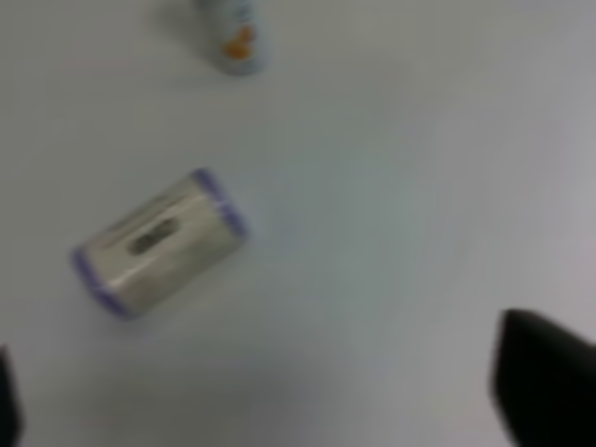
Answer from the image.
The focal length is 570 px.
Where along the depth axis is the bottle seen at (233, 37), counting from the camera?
49.5 cm.
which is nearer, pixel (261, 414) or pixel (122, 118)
Pixel (261, 414).
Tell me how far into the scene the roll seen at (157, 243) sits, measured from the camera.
40.2 cm.
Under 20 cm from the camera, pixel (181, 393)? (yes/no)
No.
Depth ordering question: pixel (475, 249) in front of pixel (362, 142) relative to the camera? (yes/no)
Yes.
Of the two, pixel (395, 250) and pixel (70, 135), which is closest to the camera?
Pixel (395, 250).
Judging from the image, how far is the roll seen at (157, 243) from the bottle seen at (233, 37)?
20.3 cm.
